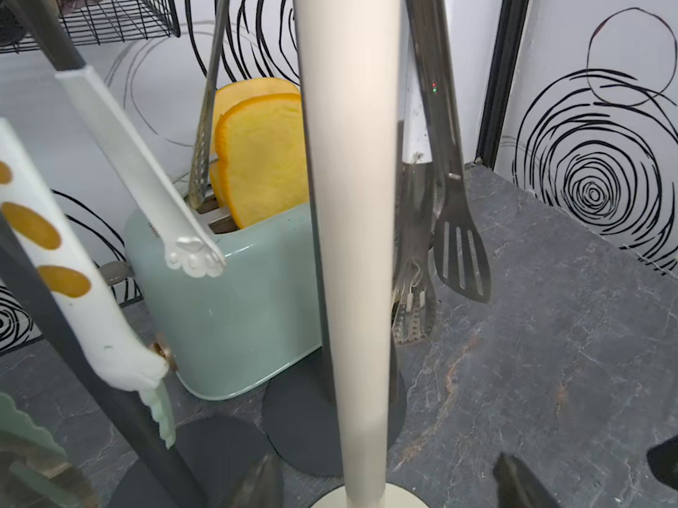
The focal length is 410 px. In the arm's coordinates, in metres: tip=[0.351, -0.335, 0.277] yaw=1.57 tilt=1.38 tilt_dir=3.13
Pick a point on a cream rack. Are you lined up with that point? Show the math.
Cream rack: at (351, 188)
Spot straight below the gripper: below the picture
Error right in the picture ≈ -0.009 m
Error up in the picture ≈ 0.029 m
Picture right, in the arm's axes = (cos(yaw), sin(yaw)) = (cos(1.57), sin(1.57)) = (0.001, 1.000)
Picture up, in the arm's axes = (-sin(yaw), cos(yaw)) = (-1.000, 0.001)
Move = error right × picture right + error up × picture up = -0.009 × (0.001, 1.000) + 0.029 × (-1.000, 0.001) = (-0.029, -0.009) m
Target = tip + move = (0.351, -0.335) + (-0.029, -0.009) = (0.322, -0.344) m
Length of the move = √((-0.029)² + (-0.009)²) = 0.030 m
Lined up (within 0.02 m)? 0.030 ≥ 0.02, so no
